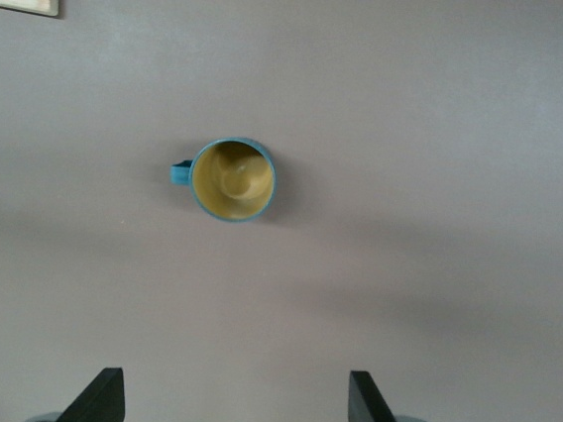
Prompt: Would a rightward sideways sweep of the gripper, in the camera's view, be the direction that could clip the handle at (x=179, y=170)? Answer in JSON.
Response: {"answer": "no"}

Prompt: Would moving the gripper left in the camera's view bring it closer to the handle at (x=179, y=170)? Answer in JSON.
Response: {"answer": "yes"}

